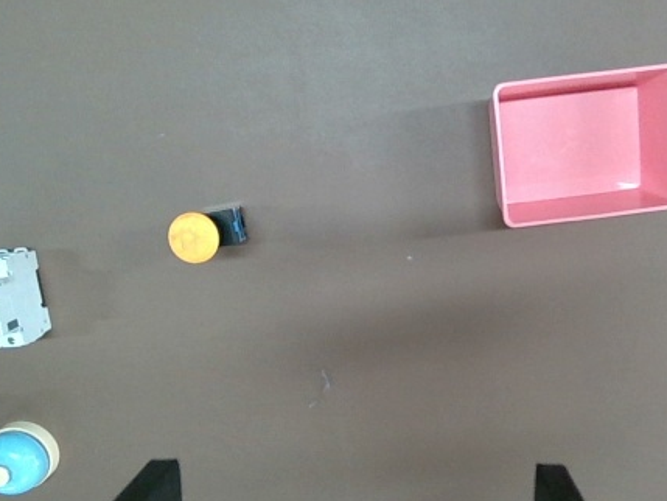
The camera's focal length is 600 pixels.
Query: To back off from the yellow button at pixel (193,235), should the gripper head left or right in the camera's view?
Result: right
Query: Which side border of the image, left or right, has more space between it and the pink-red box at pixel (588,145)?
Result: left
